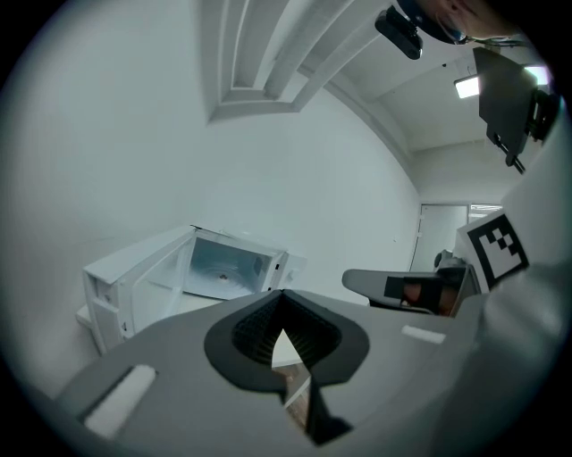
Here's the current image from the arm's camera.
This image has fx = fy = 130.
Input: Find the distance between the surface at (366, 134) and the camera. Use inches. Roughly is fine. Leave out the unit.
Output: 48
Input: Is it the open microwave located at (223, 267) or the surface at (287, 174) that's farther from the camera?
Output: surface at (287, 174)
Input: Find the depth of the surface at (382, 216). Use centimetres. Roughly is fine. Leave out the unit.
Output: 138
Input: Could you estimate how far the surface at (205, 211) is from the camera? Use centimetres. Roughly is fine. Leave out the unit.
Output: 71
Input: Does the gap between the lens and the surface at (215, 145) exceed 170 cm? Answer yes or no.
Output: no
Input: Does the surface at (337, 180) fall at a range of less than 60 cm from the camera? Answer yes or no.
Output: no
